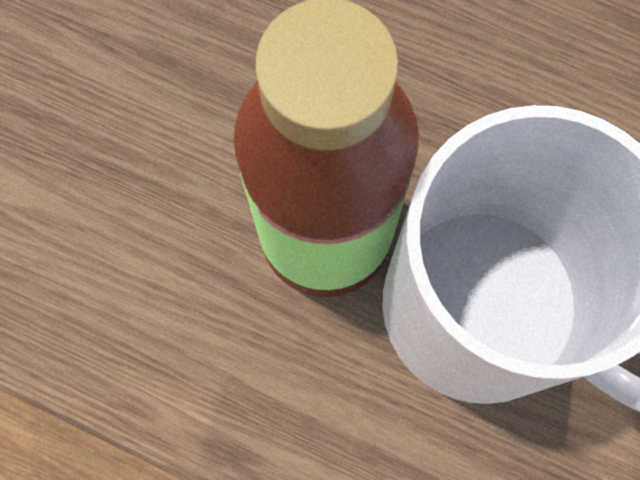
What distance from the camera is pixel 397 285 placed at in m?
0.258

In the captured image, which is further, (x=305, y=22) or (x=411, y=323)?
(x=411, y=323)

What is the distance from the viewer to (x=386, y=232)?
259 mm

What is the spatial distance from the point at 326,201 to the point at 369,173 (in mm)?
13

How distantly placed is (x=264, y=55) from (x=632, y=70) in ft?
0.675

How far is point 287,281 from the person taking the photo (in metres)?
0.312

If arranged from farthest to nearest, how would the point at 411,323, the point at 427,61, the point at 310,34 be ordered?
the point at 427,61 → the point at 411,323 → the point at 310,34

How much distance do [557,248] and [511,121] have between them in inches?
3.75

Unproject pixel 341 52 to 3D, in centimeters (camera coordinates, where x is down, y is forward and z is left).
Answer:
(-4.0, 18.5, -0.5)

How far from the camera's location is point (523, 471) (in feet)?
0.995

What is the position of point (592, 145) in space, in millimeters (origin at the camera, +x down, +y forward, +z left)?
(-26, 238, -74)

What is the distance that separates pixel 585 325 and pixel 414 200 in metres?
0.101

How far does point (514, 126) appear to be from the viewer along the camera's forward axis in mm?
235

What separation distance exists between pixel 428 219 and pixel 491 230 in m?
0.034

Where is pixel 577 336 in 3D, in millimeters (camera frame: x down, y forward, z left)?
(33, 298, -88)

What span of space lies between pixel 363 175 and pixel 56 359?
0.159 metres

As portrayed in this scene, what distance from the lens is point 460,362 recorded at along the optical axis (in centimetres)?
23.6

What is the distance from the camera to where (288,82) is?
0.184m

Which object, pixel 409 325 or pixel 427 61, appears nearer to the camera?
pixel 409 325

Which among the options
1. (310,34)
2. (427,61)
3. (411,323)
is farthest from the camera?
(427,61)

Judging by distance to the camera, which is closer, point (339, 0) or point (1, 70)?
point (339, 0)

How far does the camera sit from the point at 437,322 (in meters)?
0.220

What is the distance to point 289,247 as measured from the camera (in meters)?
0.254
